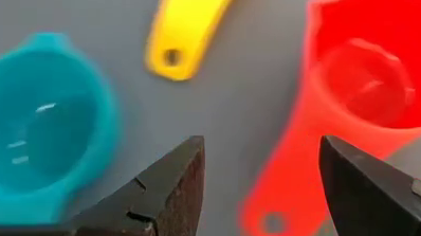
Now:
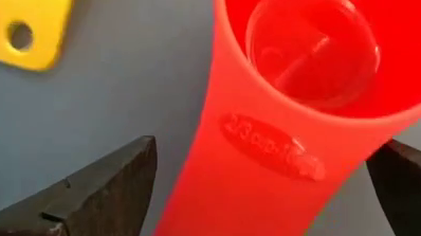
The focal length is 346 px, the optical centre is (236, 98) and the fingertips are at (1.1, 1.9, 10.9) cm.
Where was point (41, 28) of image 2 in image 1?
[186, 54]
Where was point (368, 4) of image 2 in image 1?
[405, 58]
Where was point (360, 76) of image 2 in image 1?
[397, 105]
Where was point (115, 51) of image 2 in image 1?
[231, 73]
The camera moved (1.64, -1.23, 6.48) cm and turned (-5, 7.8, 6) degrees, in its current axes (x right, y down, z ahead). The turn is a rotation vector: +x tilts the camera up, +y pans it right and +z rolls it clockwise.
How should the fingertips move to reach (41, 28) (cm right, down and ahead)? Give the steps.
Match in image 1: (186, 54)
Lens distortion: small
With the camera's turn undone = (186, 54) rotated by (5, -7.8, -6) degrees = (129, 29)
Disparity in x = 129 - 41 = 88 px
Pixels from centre = 129 - 236 = -107 px
Depth = (focal length * move right - pixels from centre * move ahead) / disparity = (346 * 1.64 - (-107) * 6.48) / 88 = (567.44 - (-693.36)) / 88 = 1260.8 / 88 = 14.3 cm
Right of the camera = (x - centre x) * depth / focal length = (41 - 236) * 14.3 / 346 = -8.1 cm
Down from the camera = (y - centre y) * depth / focal length = (28 - 98) * 14.3 / 346 = -2.9 cm
From the fingertips = (right, down, depth) - fingertips = (-8.1, -2.9, 14.3) - (1.1, 1.9, 10.9) = (-9.2, -4.8, 3.4) cm
If I closed now, would that point be between the fingertips? no
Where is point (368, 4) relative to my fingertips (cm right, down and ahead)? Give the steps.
Match in image 1: (405, 58)
Lens distortion: small, but the shift is too small to rely on once the turn is undone
Depth ≈ 11.5 cm
Right of the camera = (x - centre x) * depth / focal length = (368 - 236) * 11.5 / 346 = 4.4 cm
Down from the camera = (y - centre y) * depth / focal length = (4 - 98) * 11.5 / 346 = -3.1 cm
From the fingertips = (right, down, depth) - fingertips = (4.4, -3.1, 11.5) - (1.1, 1.9, 10.9) = (3.3, -5.0, 0.6) cm
If I closed now, would that point be between the fingertips? no
